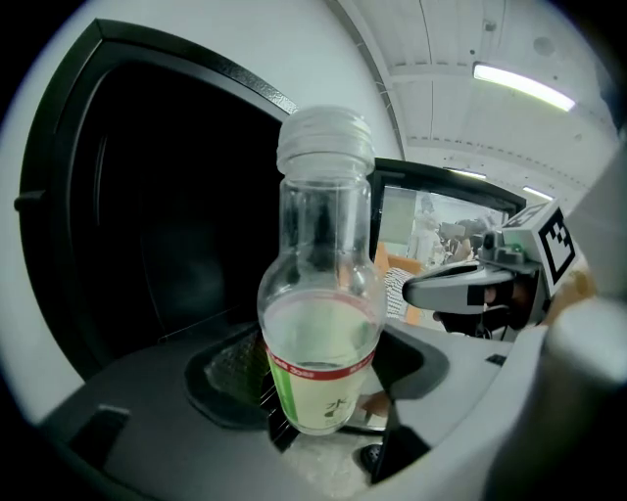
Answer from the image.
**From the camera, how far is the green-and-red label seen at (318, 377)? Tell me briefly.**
The green-and-red label seen at (318, 377) sits about 0.053 m away.

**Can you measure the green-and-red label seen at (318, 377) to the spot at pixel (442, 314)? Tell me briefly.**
About 0.168 m, straight-line.

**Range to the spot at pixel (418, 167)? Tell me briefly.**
The depth is 0.210 m.

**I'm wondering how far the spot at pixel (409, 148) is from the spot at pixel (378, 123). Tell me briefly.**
I get 2.114 m.

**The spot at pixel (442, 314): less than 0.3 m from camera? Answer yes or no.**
yes

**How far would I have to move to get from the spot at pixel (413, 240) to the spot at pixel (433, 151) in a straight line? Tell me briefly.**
Straight line: 4.144 m.

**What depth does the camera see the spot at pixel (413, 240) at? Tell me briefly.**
The camera is 0.273 m from the spot at pixel (413, 240).

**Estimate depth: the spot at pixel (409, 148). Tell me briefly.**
2.696 m.

